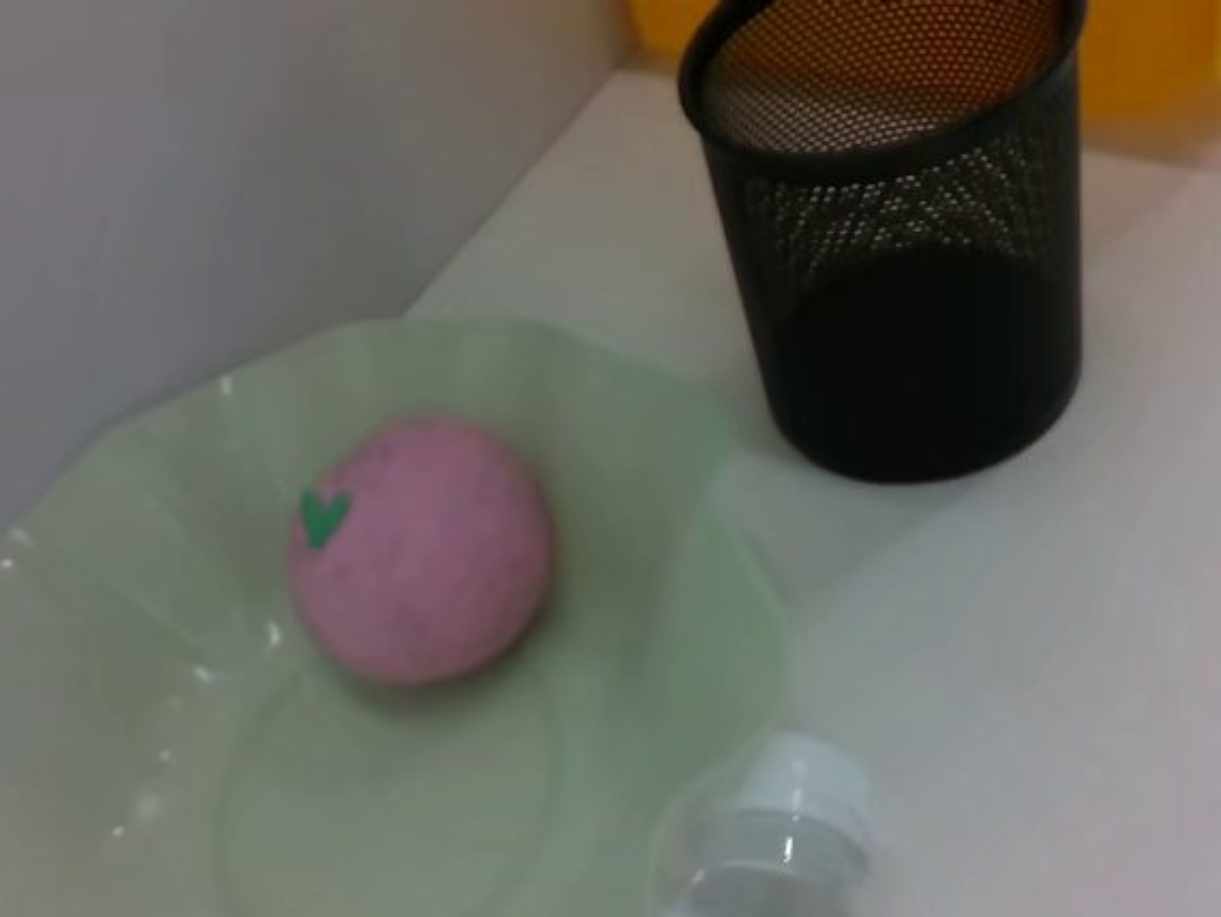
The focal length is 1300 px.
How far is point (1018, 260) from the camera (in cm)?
27.7
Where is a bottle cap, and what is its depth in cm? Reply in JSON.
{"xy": [787, 795], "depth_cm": 28.3}
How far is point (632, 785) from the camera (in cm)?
29.6
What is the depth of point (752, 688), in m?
0.30
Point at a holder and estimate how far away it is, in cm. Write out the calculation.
Position in the image: (892, 236)
Edges: (727, 242), (1080, 242)
Size in the image = 1080 - 727 = 353 px
True size ~ 7.8 cm
Distance from the camera = focal length * true size / size in the image = 1300 * 7.8 / 353 = 28.7 cm
